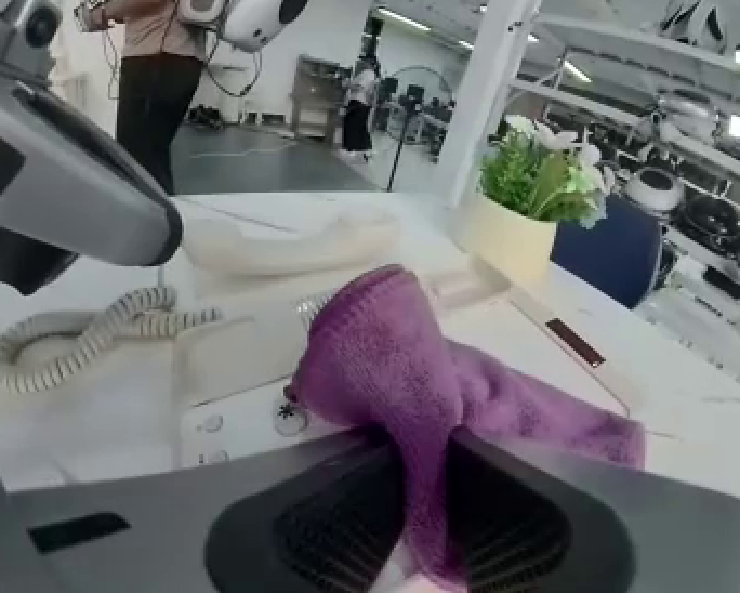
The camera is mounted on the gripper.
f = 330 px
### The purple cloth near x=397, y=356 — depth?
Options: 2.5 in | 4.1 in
4.1 in

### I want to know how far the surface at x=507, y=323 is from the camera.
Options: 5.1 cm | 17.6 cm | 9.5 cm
17.6 cm

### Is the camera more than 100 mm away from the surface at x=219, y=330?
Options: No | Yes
Yes

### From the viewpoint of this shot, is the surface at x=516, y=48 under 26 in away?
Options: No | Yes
No

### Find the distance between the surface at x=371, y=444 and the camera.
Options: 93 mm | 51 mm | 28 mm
93 mm

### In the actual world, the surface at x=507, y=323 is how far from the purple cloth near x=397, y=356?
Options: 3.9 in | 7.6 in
3.9 in

